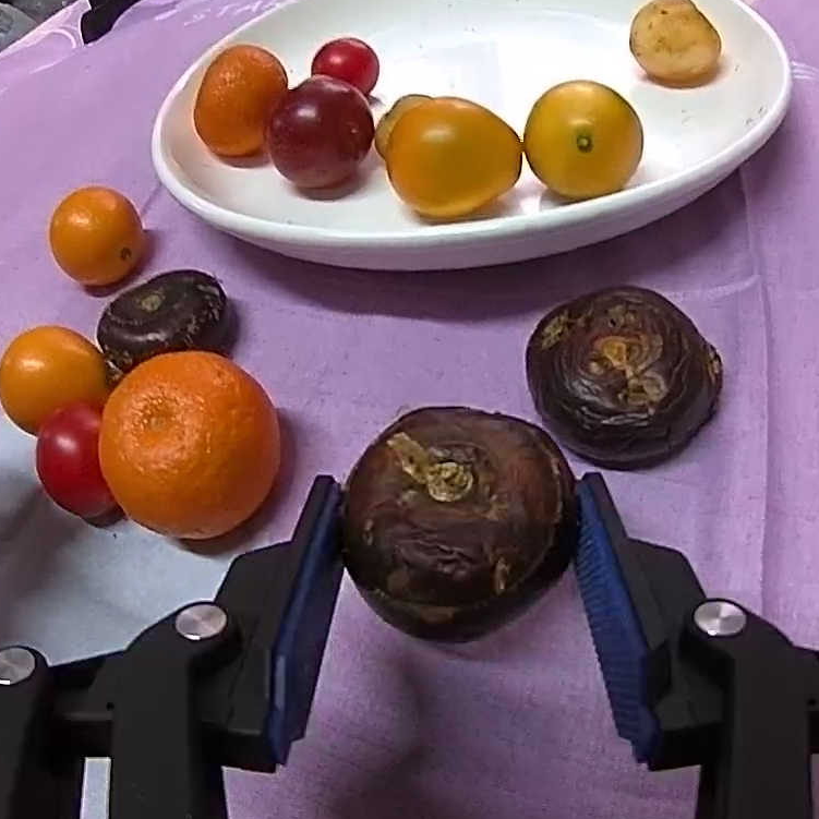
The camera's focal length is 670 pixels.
Prompt: width of the dark purple round fruit seen at x=462, y=500?
[A] 3.0 inches [B] 1.5 inches
Response: B

Prompt: How far into the scene is the red tomato seen at x=69, y=470, counting from the camera?
[A] 5.9 inches [B] 1.6 inches [C] 3.8 inches [D] 2.5 inches
Response: A

Prompt: How far is the dark purple round fruit seen at x=462, y=500 from where the picture was taken?
[A] 4.1 inches [B] 2.0 inches
Response: A

